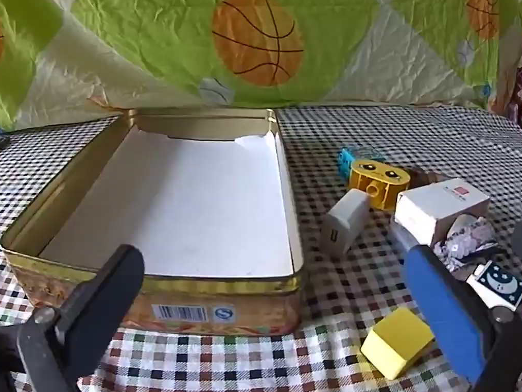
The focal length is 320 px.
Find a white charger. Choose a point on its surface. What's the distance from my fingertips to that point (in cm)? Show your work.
Where the fingertips would meet: at (272, 239), depth ≈ 13.1 cm
White charger: at (343, 222), depth ≈ 21.5 cm
Ahead = object depth − fingertip depth = 21.5 − 13.1 = 8.4 cm
Right of the fingertips ≈ 5.0 cm
Down from the fingertips ≈ 1.1 cm
Total distance = √(ahead² + right² + down²) = √(8.4² + 5.0² + 1.1²) = 9.8 cm
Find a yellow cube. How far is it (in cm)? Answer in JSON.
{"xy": [398, 338], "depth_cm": 13.5}
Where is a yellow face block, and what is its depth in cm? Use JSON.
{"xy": [380, 180], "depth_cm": 28.6}
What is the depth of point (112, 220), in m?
0.242
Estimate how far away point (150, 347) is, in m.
0.147
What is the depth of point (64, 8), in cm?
38.1
